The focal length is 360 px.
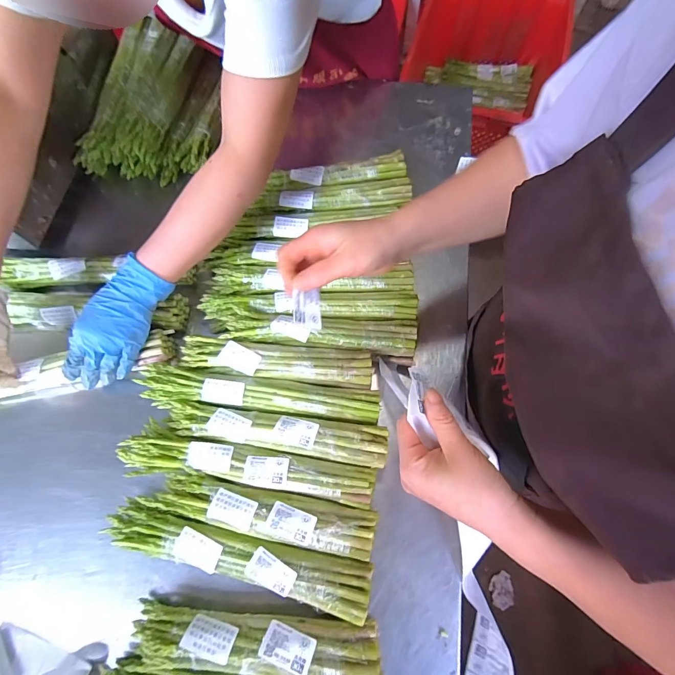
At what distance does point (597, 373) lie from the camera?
0.705 ft

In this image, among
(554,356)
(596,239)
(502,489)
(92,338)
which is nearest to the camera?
(596,239)

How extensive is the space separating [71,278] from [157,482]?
31.6 centimetres

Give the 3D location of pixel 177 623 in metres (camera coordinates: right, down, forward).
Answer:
(-0.163, 0.290, 0.360)

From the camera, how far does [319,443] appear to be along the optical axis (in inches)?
16.24

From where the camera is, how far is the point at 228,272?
50.3 cm

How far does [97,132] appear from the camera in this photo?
0.563 m

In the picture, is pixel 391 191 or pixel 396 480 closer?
pixel 396 480

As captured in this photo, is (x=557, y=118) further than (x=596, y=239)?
Yes

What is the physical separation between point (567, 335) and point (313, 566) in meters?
0.329

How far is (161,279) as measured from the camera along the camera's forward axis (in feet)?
1.420

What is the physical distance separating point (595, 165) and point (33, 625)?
66.4 centimetres

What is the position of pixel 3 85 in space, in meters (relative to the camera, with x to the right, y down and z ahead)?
(-0.376, -0.285, 0.400)

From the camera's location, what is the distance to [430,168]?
60.5 centimetres

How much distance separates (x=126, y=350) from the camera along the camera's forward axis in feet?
1.430

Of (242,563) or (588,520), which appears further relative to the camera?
(242,563)

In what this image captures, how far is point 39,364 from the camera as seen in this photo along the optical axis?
45.6cm

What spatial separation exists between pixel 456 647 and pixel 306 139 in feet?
2.440

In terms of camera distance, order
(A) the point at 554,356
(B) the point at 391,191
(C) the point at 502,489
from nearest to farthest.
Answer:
(A) the point at 554,356
(C) the point at 502,489
(B) the point at 391,191

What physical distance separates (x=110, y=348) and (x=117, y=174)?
1.177ft

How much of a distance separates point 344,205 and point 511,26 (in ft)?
3.853

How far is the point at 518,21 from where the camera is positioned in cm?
115.9

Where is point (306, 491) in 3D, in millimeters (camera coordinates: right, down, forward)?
(-35, 171, 396)
